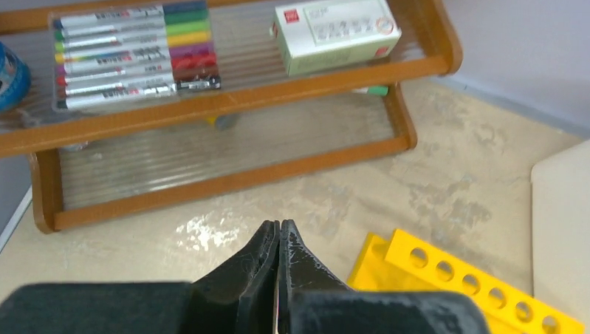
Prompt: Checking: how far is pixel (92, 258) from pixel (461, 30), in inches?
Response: 22.5 in.

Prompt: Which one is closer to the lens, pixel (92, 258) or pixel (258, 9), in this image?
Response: Pixel (258, 9).

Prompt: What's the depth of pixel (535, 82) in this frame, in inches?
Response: 18.9 in.

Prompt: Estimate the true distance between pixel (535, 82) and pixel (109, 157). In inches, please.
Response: 24.9 in.

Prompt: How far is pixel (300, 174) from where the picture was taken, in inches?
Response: 17.8 in.

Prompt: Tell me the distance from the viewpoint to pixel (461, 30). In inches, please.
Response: 17.2 in.

